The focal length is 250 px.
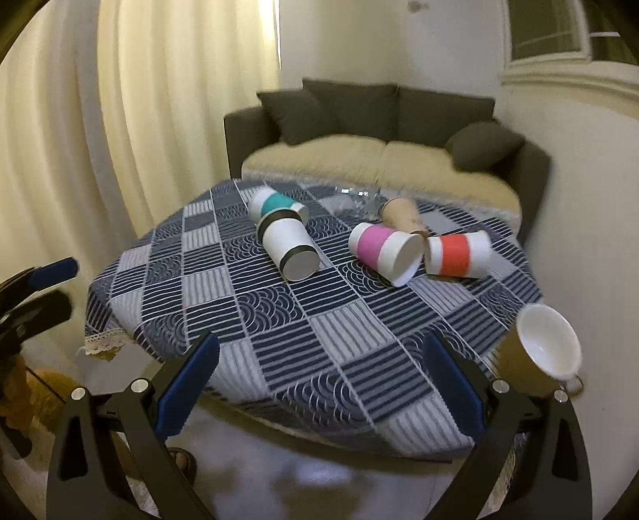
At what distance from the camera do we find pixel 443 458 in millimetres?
189

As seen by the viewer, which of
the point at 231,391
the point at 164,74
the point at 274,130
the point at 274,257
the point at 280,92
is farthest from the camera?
the point at 274,130

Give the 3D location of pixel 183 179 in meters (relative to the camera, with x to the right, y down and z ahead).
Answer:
(-0.630, -0.377, 1.003)

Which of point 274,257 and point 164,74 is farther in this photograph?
point 164,74

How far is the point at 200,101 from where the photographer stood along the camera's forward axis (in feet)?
3.07

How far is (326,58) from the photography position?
1.17 metres

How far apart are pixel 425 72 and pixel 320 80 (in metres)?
0.60

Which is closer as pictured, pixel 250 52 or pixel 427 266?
pixel 427 266

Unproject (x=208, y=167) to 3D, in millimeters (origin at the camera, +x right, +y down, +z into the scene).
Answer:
(-564, -471, 1132)

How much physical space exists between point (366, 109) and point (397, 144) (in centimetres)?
25.9

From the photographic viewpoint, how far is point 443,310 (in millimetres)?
296

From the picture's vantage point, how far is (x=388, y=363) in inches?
9.43

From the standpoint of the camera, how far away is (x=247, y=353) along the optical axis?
0.26 m

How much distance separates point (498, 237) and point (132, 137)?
3.930 ft

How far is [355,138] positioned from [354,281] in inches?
40.71

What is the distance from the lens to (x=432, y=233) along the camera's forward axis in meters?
0.44

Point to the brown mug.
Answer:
[539,351]

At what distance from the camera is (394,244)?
0.30 m
